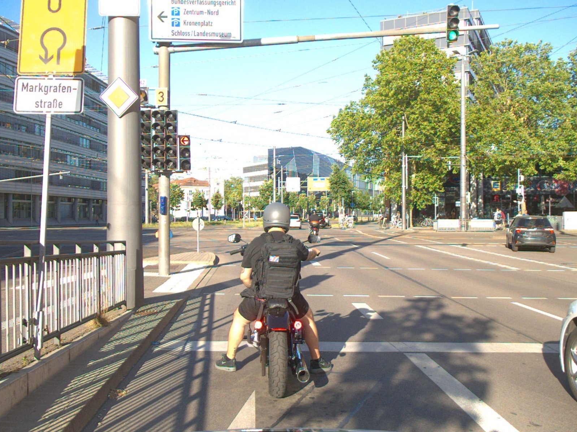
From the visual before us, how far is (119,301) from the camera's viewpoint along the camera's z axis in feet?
26.1

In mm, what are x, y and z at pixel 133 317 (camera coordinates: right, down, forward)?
(-2084, 1308, 7790)

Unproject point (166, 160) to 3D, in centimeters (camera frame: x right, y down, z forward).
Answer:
(-289, -125, 1371)

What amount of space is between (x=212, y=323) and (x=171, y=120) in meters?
6.89

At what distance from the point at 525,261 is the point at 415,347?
1431 centimetres

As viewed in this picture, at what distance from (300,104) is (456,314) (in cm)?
1895

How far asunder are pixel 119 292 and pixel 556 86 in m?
62.5

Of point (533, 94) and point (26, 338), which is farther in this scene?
point (533, 94)

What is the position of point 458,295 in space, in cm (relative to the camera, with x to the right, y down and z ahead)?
(328, 146, 1132)

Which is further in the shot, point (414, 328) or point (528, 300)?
point (528, 300)

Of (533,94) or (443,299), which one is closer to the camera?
(443,299)

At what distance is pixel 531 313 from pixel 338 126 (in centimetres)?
5860

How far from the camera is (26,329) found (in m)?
4.72

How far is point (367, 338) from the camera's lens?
7305 mm

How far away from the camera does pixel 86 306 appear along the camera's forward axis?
609 cm

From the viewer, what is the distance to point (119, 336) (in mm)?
6597

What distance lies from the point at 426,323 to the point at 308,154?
3527 centimetres

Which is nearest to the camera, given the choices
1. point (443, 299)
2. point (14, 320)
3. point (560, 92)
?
point (14, 320)

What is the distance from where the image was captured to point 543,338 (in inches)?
297

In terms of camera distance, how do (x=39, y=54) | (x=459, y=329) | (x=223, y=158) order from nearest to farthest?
(x=39, y=54)
(x=459, y=329)
(x=223, y=158)

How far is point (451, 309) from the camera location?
9674mm

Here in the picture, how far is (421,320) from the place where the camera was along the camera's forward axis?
28.5ft

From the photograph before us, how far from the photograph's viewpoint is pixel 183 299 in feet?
31.7
